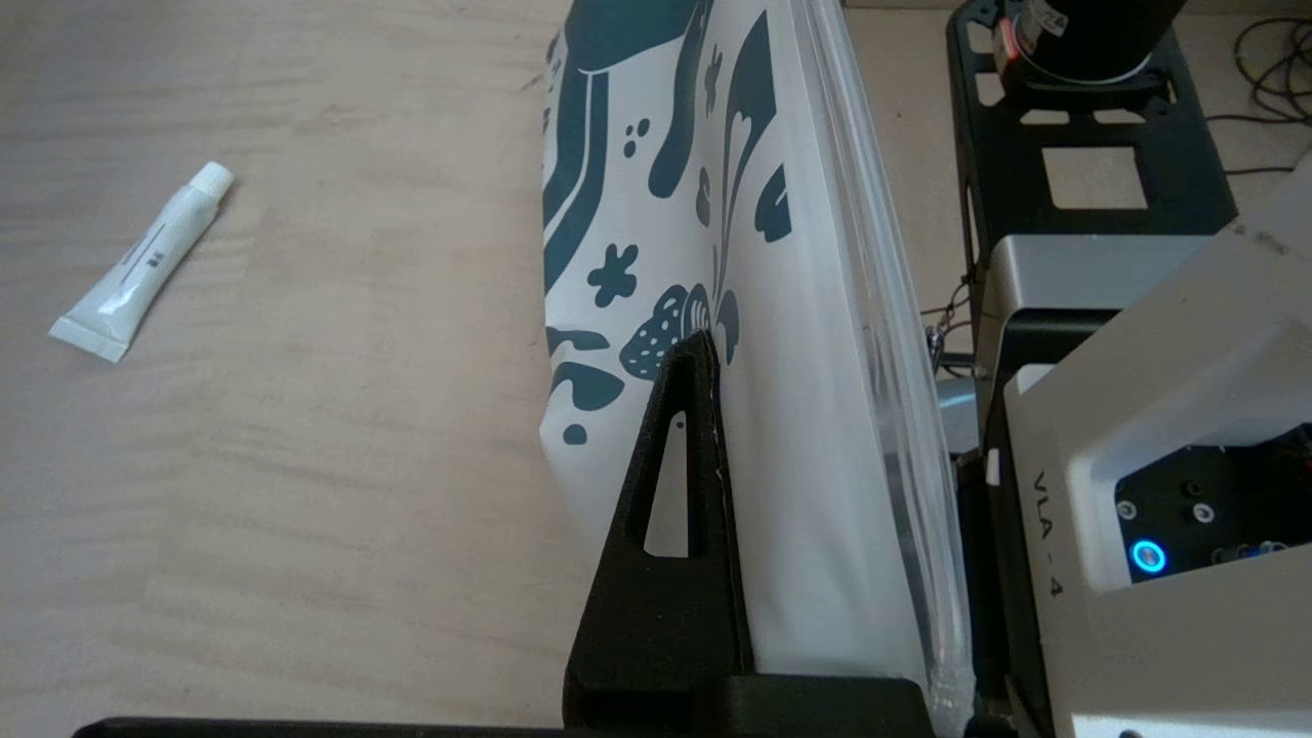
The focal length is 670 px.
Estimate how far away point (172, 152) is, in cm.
24.6
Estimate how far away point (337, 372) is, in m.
0.207
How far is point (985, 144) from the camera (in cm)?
44.0
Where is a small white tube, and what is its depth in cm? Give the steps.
Position in the image: (97, 326)
Edges: (80, 348), (227, 190)
Span in pixels = √((227 - 80)² + (348 - 190)²) = 216 px
Physical span ≈ 6.8 cm
Depth = focal length × physical span / span in pixels = 670 × 6.8 / 216 = 21.1 cm
